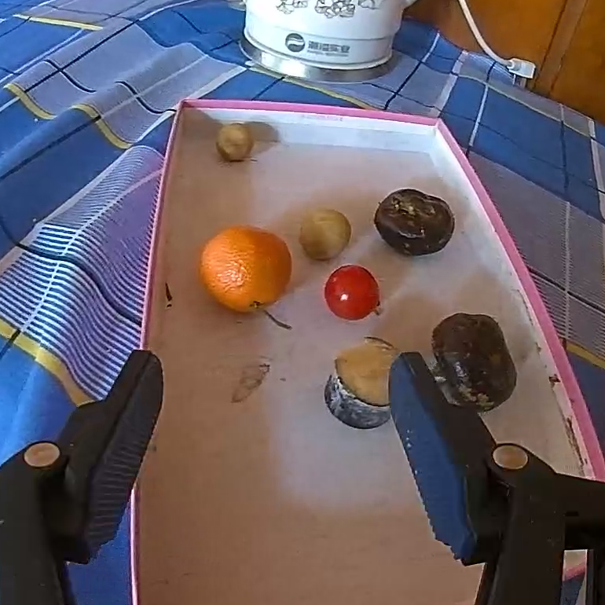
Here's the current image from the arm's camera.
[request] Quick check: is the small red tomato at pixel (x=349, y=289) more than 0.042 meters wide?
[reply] no
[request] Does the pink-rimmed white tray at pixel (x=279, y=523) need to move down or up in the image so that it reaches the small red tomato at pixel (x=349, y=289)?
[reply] up
